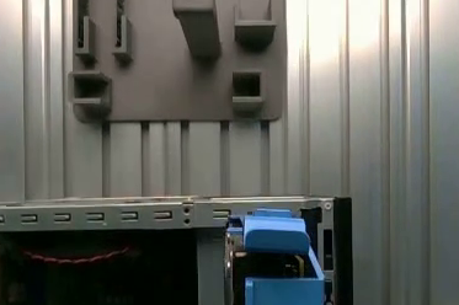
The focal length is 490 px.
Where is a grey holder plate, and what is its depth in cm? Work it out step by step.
Position in the image: (135, 71)
Opposite edges: (76, 10), (285, 8)
Size in pixels = √((285 - 76)² + (10 - 8)²) = 209 px
Actual size ≈ 20.2 cm
Depth = focal length × actual size / size in pixels = 490 × 20.2 / 209 = 47.4 cm
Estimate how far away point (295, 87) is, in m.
0.480
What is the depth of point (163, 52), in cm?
47.5
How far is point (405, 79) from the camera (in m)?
0.479
